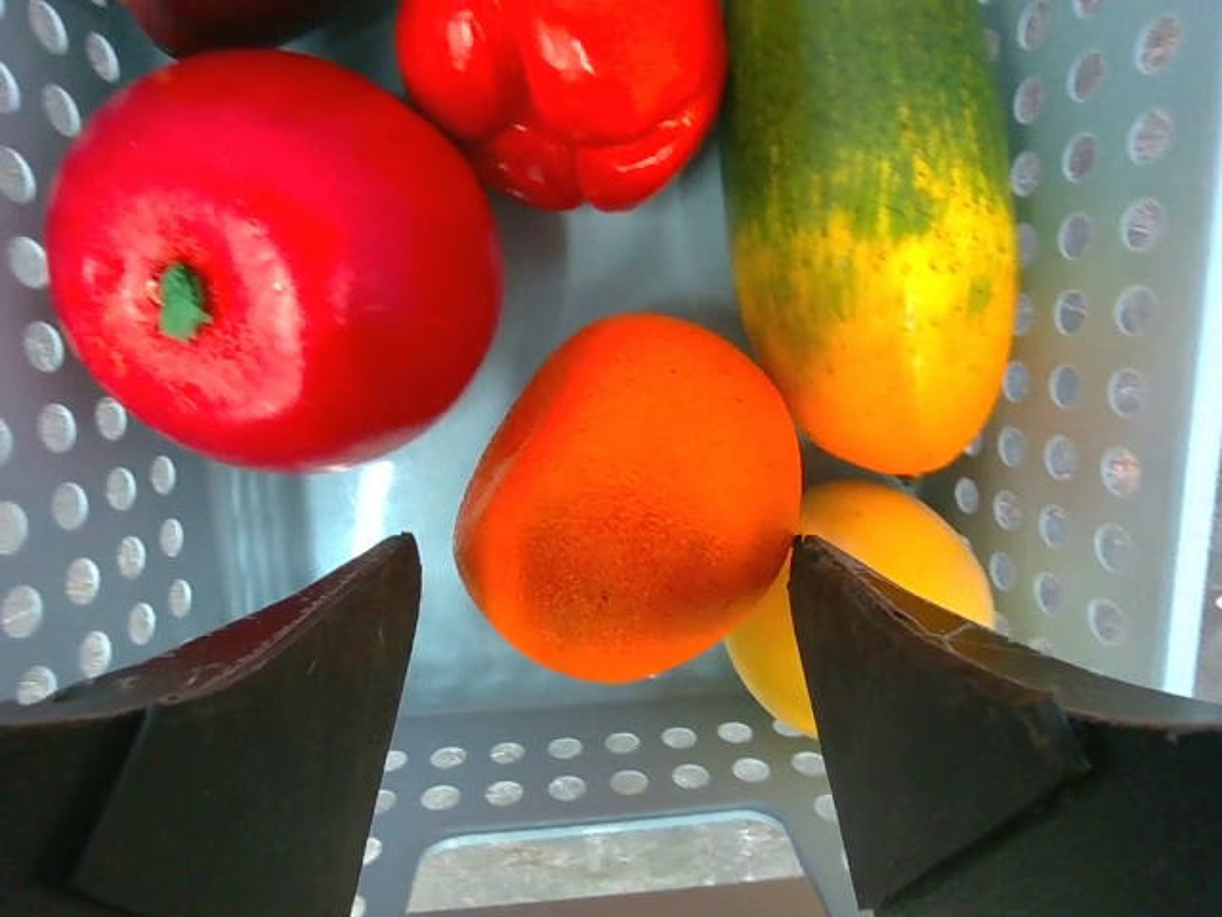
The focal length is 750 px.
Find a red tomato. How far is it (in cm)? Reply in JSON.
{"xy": [268, 287], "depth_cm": 11.5}
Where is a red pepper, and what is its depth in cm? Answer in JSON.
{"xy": [564, 86], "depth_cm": 13.3}
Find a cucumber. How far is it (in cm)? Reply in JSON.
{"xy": [869, 230], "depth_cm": 13.1}
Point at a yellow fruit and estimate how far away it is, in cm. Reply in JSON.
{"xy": [898, 554], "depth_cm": 15.5}
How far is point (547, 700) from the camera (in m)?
0.207
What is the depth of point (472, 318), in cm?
13.8
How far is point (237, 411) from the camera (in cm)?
12.4
